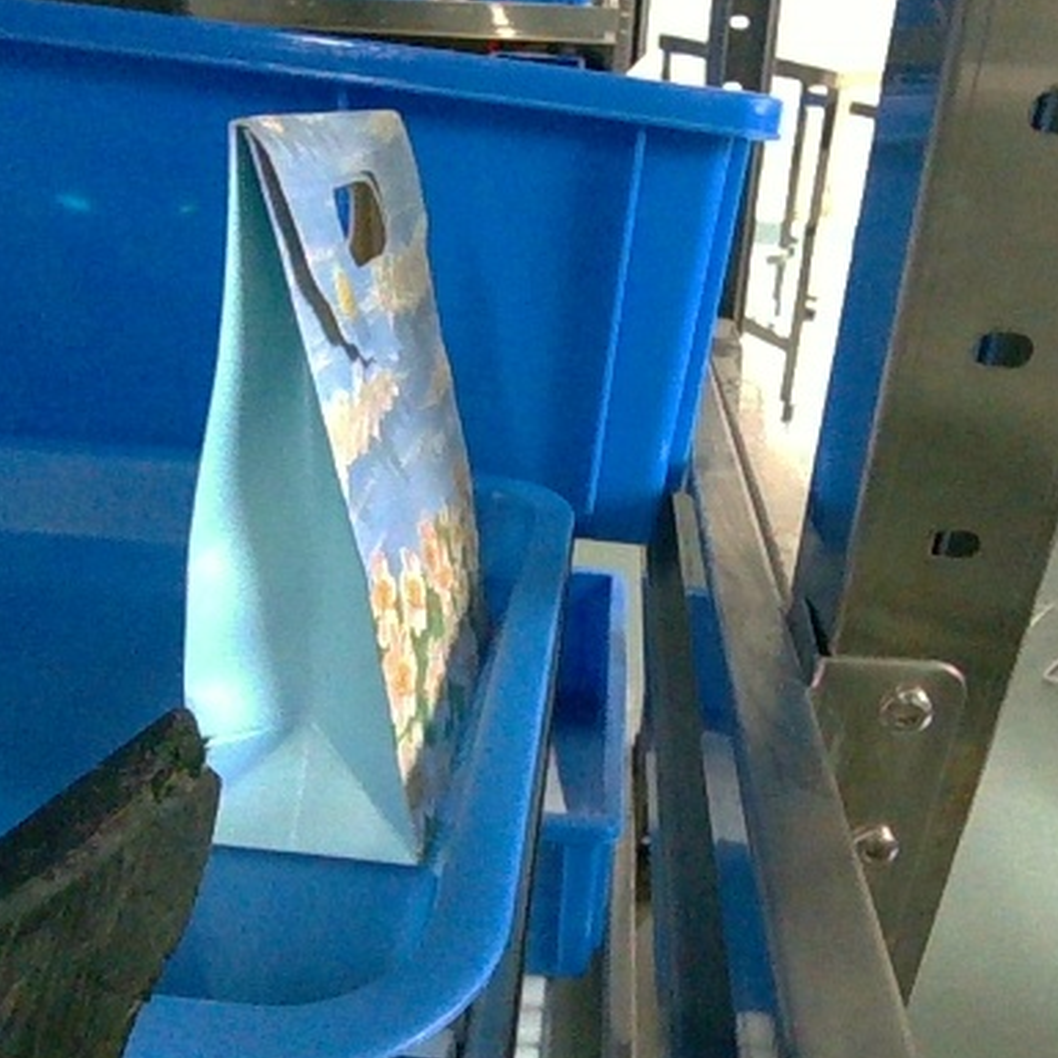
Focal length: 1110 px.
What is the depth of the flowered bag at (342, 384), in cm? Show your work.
Actual size: about 16.6 cm
Endpoints: (326, 853), (352, 115)
Size in the image = sqrt((352 - 326)^2 + (853 - 115)^2) = 738 px
Depth = focal length * actual size / size in the image = 1110 * 16.6 / 738 = 25.0 cm
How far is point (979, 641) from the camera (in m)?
0.278
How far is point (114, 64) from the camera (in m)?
0.353
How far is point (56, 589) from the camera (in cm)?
35.8
